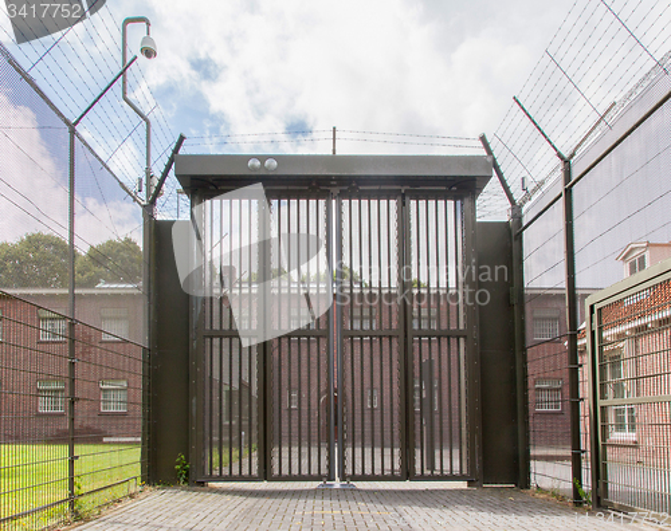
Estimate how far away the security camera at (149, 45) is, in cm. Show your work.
Opposite edges: (148, 35), (148, 59)
Actual size ≈ 28.1 cm
Size in the image = 59 - 35 = 24 px
Focal length ≈ 650 px
Distance from the camera = focal length × actual size / size in the image = 650 × 28.1 / 24 = 761.0 cm
